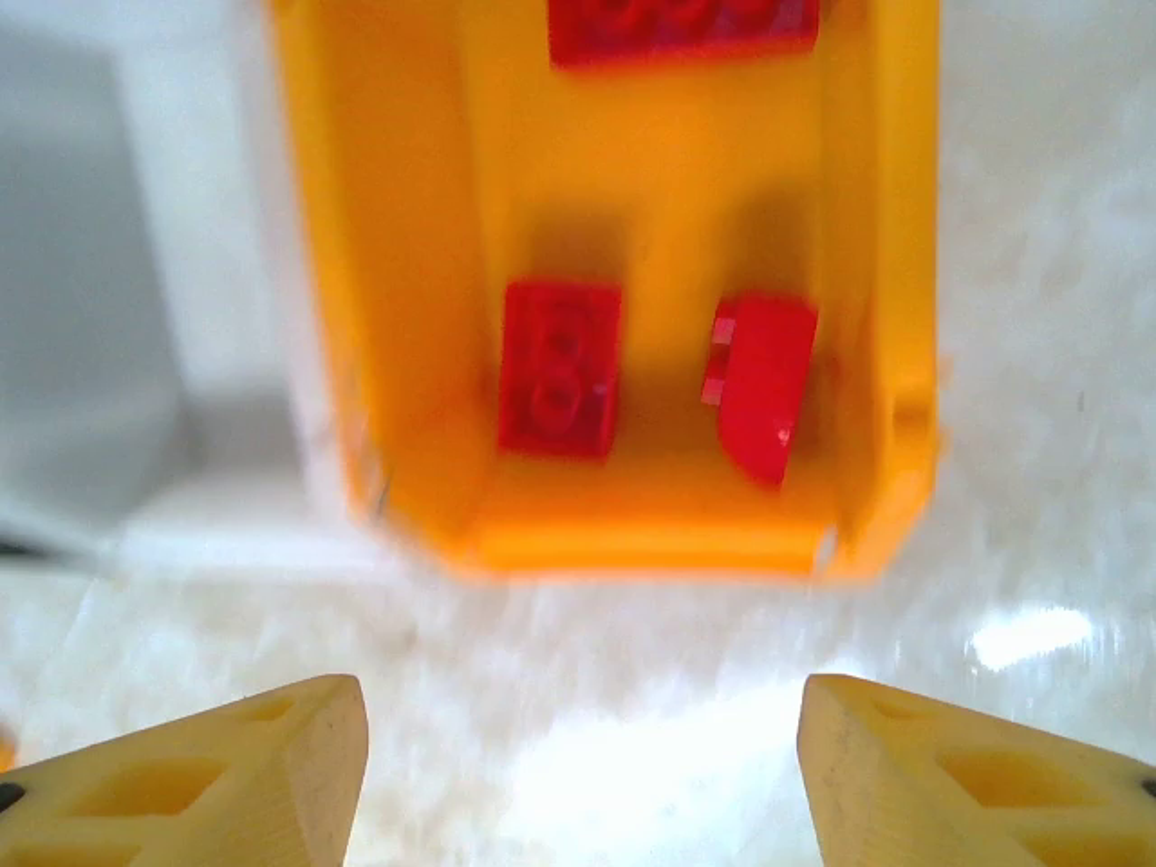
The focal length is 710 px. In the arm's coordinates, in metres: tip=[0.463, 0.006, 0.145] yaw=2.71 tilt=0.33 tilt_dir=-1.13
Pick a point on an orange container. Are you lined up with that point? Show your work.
Orange container: at (466, 167)
Spot straight below the gripper: (684, 471)
Error right in the image ≈ -0.068 m
Error up in the image ≈ 0.086 m
Image right, in the arm's axes = (cos(yaw), sin(yaw)) = (cos(2.71), sin(2.71)) = (-0.908, 0.418)
Image up, in the arm's axes = (-sin(yaw), cos(yaw)) = (-0.418, -0.908)
Move = error right · image right + error up · image up = -0.068 · (-0.908, 0.418) + 0.086 · (-0.418, -0.908) = (0.026, -0.107) m
Goal = tip + move = (0.463, 0.006) + (0.026, -0.107) = (0.489, -0.101) m
Length of the move = √(0.026² + (-0.107)²) = 0.110 m
Lined up (within 0.02 m)? 0.110 ≥ 0.02, so no
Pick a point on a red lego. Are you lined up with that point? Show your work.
Red lego: at (560, 344)
Spot straight below the gripper: (684, 471)
Error right in the image ≈ -0.034 m
Error up in the image ≈ 0.036 m
Image right, in the arm's axes = (cos(yaw), sin(yaw)) = (cos(2.71), sin(2.71)) = (-0.908, 0.418)
Image up, in the arm's axes = (-sin(yaw), cos(yaw)) = (-0.418, -0.908)
Move = error right · image right + error up · image up = -0.034 · (-0.908, 0.418) + 0.036 · (-0.418, -0.908) = (0.016, -0.047) m
Goal = tip + move = (0.463, 0.006) + (0.016, -0.047) = (0.479, -0.041) m
Length of the move = √(0.016² + (-0.047)²) = 0.050 m
Lined up (within 0.02 m)? 0.050 ≥ 0.02, so no
